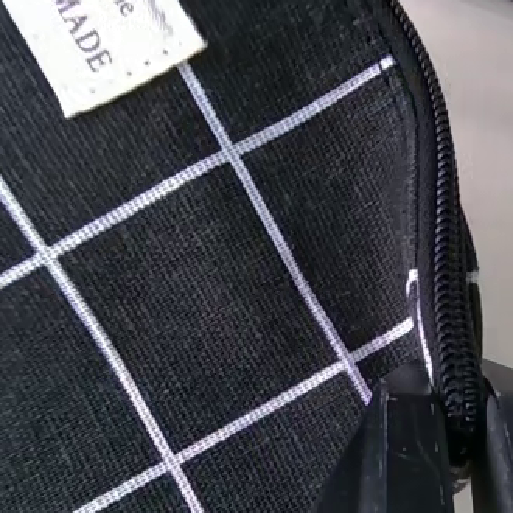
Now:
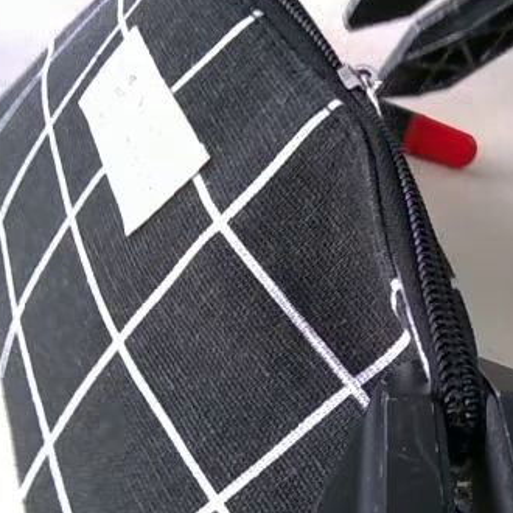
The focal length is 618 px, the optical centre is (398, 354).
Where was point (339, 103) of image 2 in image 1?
moved
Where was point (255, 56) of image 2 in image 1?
out of view
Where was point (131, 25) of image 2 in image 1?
out of view
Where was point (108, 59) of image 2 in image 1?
out of view
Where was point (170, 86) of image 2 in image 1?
out of view
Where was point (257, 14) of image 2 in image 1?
out of view
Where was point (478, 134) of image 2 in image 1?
out of view
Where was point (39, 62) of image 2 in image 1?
out of view
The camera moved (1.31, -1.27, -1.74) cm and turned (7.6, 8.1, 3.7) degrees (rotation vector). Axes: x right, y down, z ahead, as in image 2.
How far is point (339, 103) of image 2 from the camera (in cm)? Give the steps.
Match in image 1: it moved, so can't triangulate
Estimated depth ~ 12.4 cm
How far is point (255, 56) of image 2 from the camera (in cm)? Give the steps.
Match in image 1: out of view, so can't triangulate
Estimated depth ~ 14.1 cm
